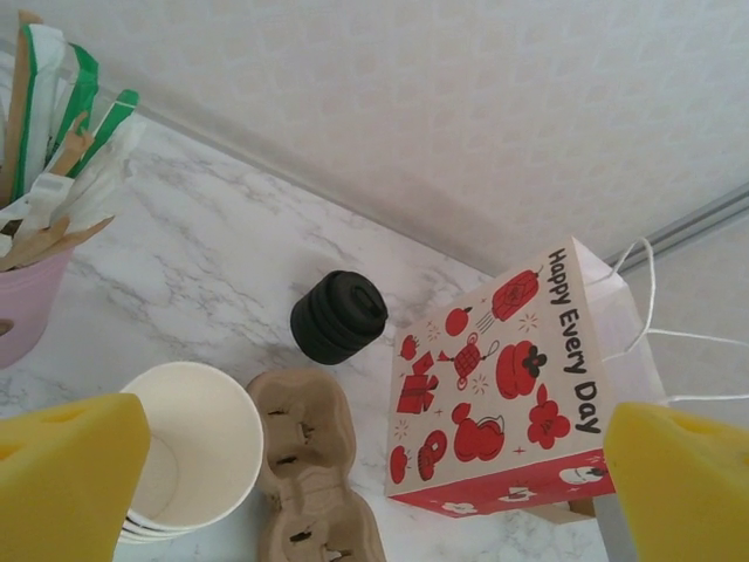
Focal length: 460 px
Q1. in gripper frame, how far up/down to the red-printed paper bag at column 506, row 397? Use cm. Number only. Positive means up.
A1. -23.3

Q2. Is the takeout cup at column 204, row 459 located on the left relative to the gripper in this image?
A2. yep

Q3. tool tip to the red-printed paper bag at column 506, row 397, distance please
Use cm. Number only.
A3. 36.1

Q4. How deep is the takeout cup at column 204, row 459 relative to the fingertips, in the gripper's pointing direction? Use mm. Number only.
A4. 132

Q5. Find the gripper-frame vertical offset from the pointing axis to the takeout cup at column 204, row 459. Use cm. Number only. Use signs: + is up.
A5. -17.8

